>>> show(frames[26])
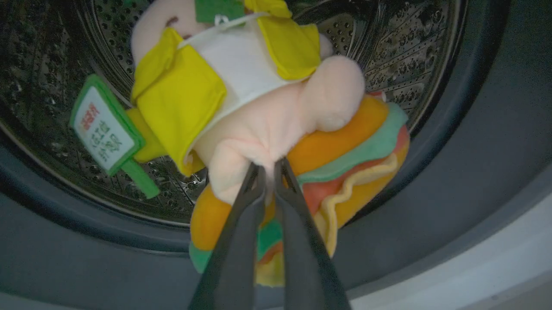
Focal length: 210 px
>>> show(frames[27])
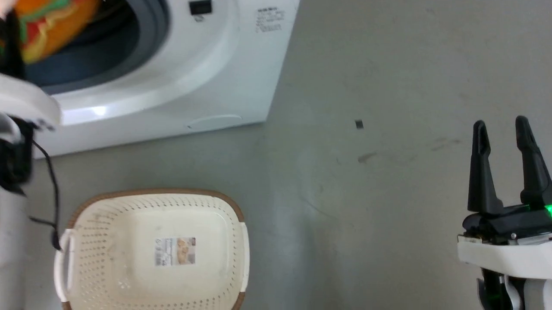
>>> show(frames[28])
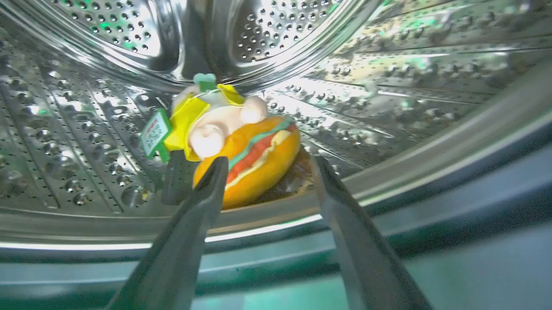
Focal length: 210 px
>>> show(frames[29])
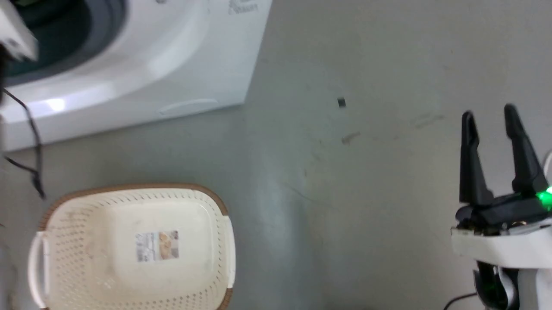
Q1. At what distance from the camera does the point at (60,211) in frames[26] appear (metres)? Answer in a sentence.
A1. Measured from the camera, the point at (60,211) in frames[26] is 0.163 m away.

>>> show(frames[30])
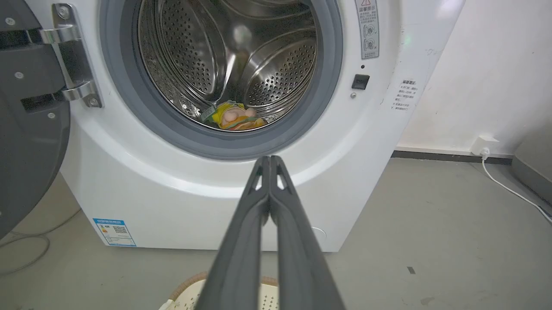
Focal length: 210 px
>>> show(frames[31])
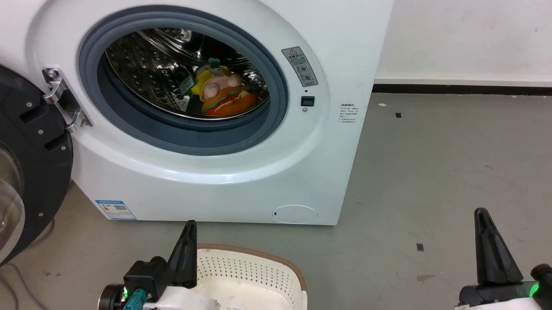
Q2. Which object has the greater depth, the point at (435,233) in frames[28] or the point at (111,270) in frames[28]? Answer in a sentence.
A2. Given the point at (435,233) in frames[28] and the point at (111,270) in frames[28], the farther one from the lens is the point at (111,270) in frames[28].

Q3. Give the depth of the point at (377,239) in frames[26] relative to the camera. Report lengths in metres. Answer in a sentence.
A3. From the lens, the point at (377,239) in frames[26] is about 0.164 m away.

